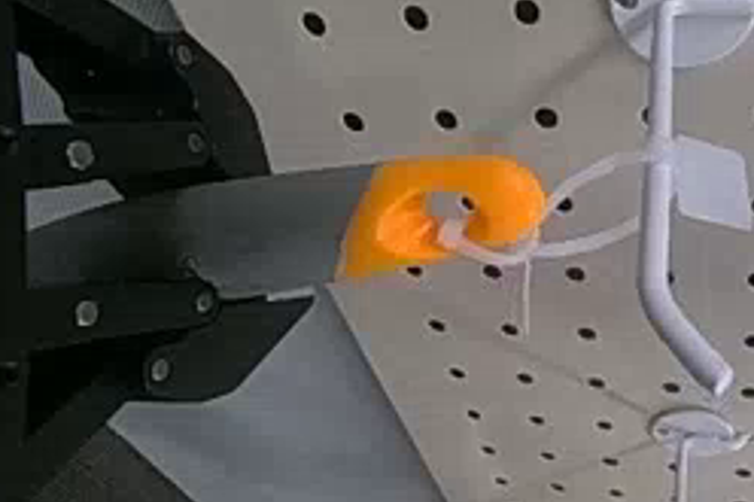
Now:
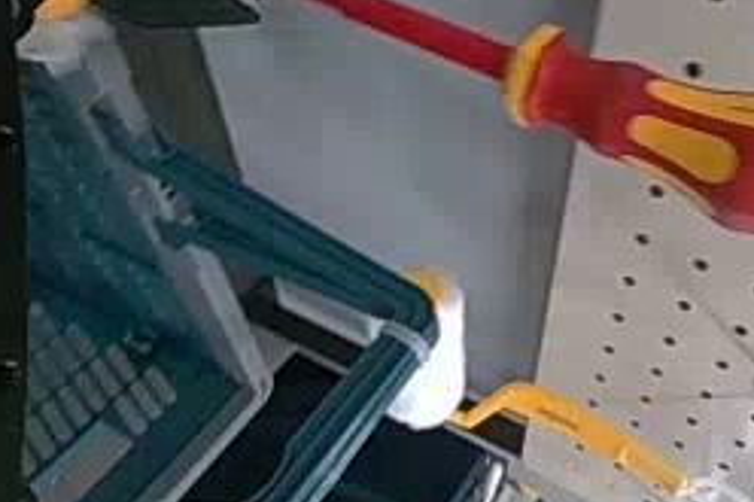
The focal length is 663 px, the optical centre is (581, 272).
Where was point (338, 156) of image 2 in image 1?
[287, 499]
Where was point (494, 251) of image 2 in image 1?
out of view
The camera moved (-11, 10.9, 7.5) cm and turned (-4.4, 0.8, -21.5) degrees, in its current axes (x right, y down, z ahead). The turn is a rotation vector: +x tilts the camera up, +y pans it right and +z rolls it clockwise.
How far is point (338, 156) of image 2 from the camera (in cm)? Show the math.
Same point in image 1: (287, 499)
Lens distortion: small
With the camera's turn undone = (287, 499) rotated by (4.4, -0.8, 21.5) degrees = (228, 323)
Shift in y = 323 − 156 = 167 px
Pixels from centre = 323 − 272 = 51 px
Depth = (focal length × move down − pixels from centre × move ahead) / shift = (663 × 10.9 − 51 × 7.5) / 167 = (7226.7 − 382.5) / 167 = 6844.2 / 167 = 41.0 cm
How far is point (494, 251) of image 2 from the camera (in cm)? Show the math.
Same point in image 1: out of view, so can't triangulate
Depth by eye ≈ 40.0 cm
